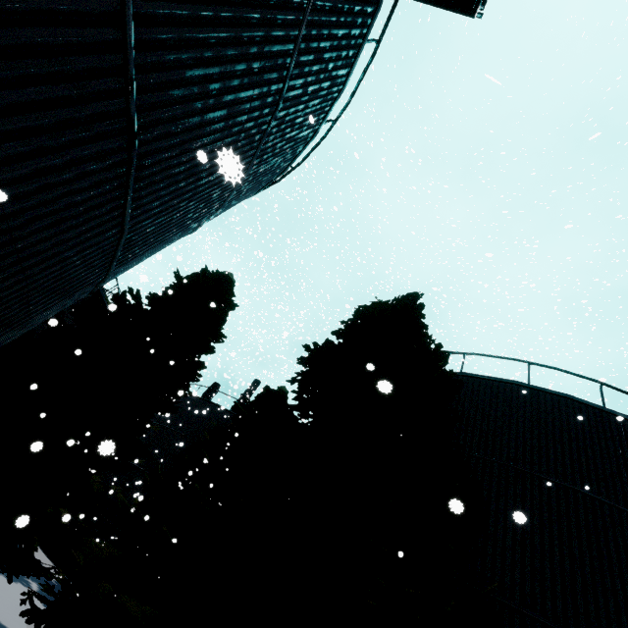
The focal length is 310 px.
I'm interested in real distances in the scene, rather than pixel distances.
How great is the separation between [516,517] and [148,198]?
678cm

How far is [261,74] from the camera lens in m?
4.62

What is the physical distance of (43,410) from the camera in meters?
9.24

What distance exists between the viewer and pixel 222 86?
4094 mm

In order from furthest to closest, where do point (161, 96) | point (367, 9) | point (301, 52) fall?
point (367, 9) > point (301, 52) > point (161, 96)

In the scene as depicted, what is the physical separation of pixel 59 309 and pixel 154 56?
16.2ft

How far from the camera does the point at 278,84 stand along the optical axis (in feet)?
17.0

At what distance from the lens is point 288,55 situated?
16.1ft

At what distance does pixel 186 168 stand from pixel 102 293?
58.5 ft

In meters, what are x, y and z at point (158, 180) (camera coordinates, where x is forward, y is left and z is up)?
(4.34, 2.15, 1.85)

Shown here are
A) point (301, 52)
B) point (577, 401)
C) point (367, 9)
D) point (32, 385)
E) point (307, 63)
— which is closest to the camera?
point (301, 52)

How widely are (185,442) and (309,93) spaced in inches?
913

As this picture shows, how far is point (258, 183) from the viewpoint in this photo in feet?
28.2

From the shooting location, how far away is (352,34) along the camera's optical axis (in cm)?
630

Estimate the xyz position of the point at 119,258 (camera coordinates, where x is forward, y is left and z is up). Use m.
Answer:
(5.41, 3.36, 0.96)

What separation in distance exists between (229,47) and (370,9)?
4.35 meters

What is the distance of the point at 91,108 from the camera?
9.36 ft

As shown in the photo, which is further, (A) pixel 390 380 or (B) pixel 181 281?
(B) pixel 181 281

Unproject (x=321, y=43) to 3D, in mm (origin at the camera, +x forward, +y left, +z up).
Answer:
(5496, -129, 4732)

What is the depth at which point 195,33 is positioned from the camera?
3273 mm

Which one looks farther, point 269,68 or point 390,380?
point 390,380

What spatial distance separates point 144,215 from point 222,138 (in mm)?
1681

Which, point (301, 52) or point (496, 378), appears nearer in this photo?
point (301, 52)
